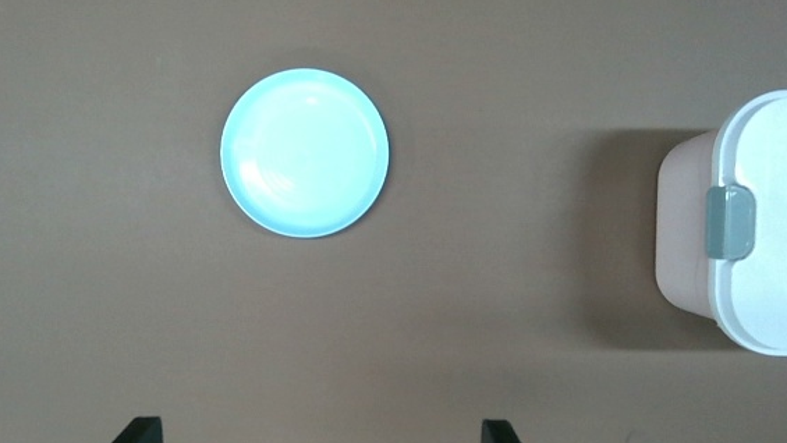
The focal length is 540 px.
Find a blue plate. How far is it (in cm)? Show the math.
Location: (305, 152)
Edge pixels: (220, 153), (389, 153)
Size in the image = 389 - 220 = 169 px
Actual size ≈ 18.6 cm
Distance from the camera = focal length · actual size / size in the image = 540 · 18.6 / 169 = 59.4 cm
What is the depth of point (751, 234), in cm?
47.3
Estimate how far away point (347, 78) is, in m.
0.612
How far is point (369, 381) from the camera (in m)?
0.625
